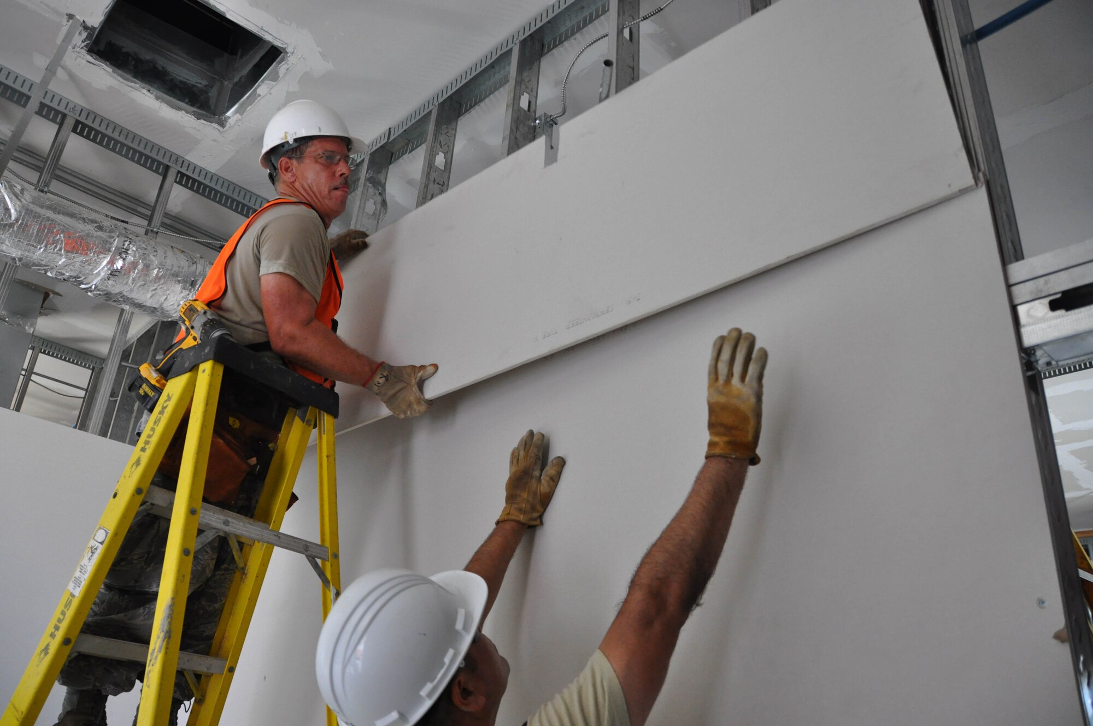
The true width of the orange safety vest is 0.5 m.
The span of the tan work glove @ <735, 396> from edge to edge is 0.1 m.
